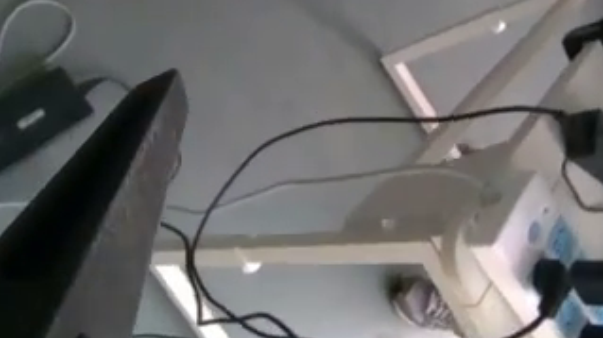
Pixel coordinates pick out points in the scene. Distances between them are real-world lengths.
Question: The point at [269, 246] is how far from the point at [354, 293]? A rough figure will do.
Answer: roughly 68 cm

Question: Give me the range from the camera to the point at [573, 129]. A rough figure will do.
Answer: roughly 58 cm

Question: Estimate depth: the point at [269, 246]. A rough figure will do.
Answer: roughly 79 cm

